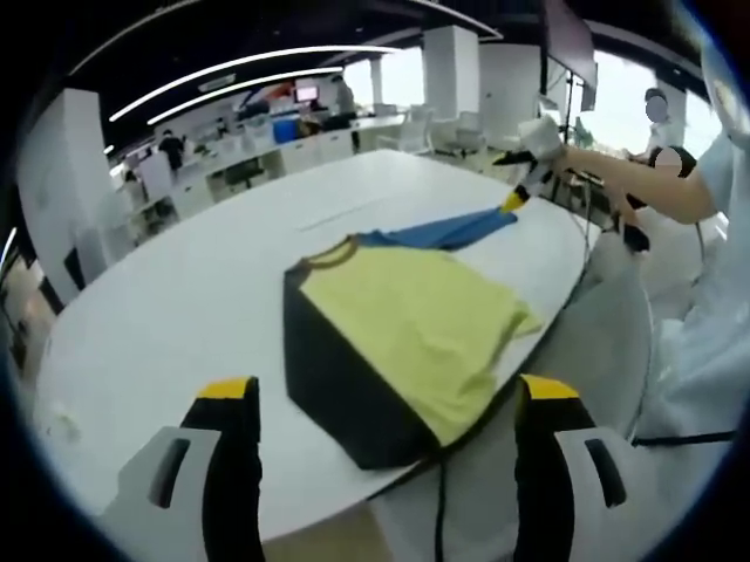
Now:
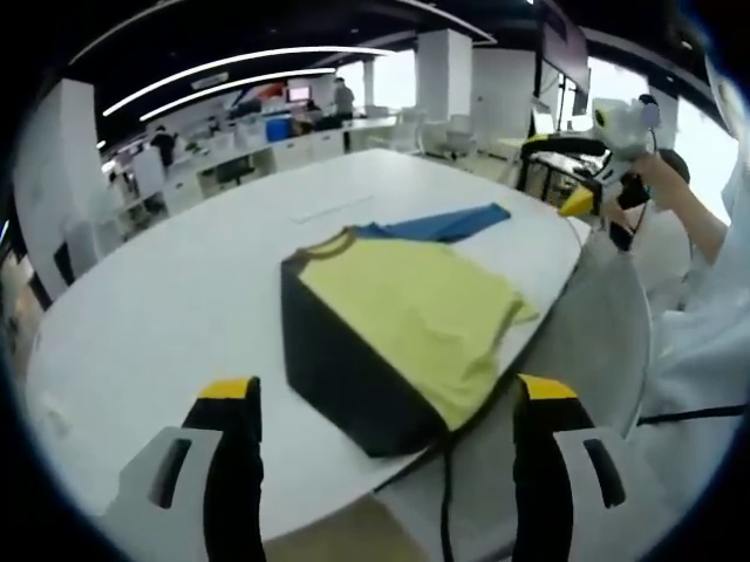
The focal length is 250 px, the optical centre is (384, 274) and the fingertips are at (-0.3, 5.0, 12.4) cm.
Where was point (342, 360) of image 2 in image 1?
[339, 373]
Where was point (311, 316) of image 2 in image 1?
[310, 329]
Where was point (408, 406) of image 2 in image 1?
[400, 421]
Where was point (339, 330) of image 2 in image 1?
[336, 344]
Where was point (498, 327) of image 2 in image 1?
[498, 341]
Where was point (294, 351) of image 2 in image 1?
[294, 364]
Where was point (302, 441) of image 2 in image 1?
[300, 450]
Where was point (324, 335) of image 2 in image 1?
[322, 348]
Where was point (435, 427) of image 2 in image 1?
[427, 442]
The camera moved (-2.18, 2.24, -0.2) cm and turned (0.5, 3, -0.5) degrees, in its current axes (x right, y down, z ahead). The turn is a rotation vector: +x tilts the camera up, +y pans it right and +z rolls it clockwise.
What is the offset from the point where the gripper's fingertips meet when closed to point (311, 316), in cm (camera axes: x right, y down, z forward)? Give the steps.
Match in image 1: (310, 329)
Lens distortion: small
With the camera's turn undone = (310, 329) rotated by (-0.5, -3, 0.5) degrees = (295, 332)
Disparity in x = 295 − 311 = -16 px
Pixels from centre = 295 − 384 = -89 px
Depth = (focal length × move right − pixels from centre × move ahead) ÷ disparity = (250 × (-2.18) − (-89) × (-0.2)) ÷ (-16) = (-545 − 17.8) ÷ (-16) = -562.8 ÷ (-16) = 35.2 cm
Right of the camera ≈ -10.8 cm
Down from the camera ≈ 6.2 cm
From the fingertips = (right, down, depth) − fingertips = (-10.8, 6.2, 35.2) − (-0.3, 5.0, 12.4) = (-10.5, 1.2, 22.8) cm
Between the fingers? no
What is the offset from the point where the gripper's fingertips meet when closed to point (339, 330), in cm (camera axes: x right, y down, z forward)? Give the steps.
Match in image 1: (336, 344)
Lens distortion: small
With the camera's turn undone = (336, 344) rotated by (-0.5, -3, 0.5) degrees = (322, 347)
Disparity in x = 322 − 339 = -17 px
Pixels from centre = 322 − 384 = -62 px
Depth = (focal length × move right − pixels from centre × move ahead) ÷ disparity = (250 × (-2.18) − (-62) × (-0.2)) ÷ (-17) = (-545 − 12.4) ÷ (-17) = -557.4 ÷ (-17) = 32.8 cm
Right of the camera ≈ -6.1 cm
Down from the camera ≈ 7.6 cm
From the fingertips = (right, down, depth) − fingertips = (-6.1, 7.6, 32.8) − (-0.3, 5.0, 12.4) = (-5.8, 2.6, 20.4) cm
Between the fingers? no
